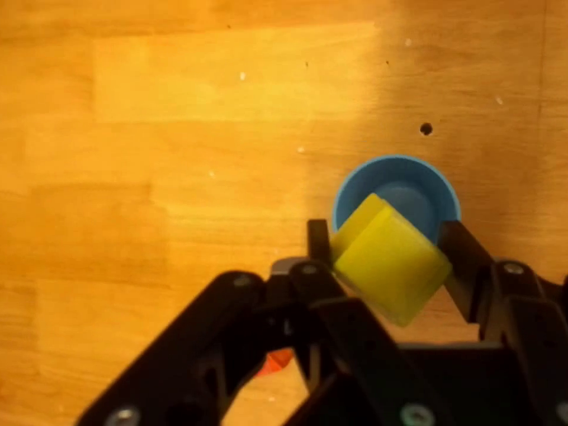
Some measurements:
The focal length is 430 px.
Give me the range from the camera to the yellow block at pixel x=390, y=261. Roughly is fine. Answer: about 15 cm
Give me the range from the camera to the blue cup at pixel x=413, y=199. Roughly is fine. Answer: about 32 cm
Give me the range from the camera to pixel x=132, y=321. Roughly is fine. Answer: about 42 cm
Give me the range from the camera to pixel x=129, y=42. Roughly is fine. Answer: about 42 cm
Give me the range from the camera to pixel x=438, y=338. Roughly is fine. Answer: about 32 cm
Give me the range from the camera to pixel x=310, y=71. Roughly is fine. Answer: about 36 cm
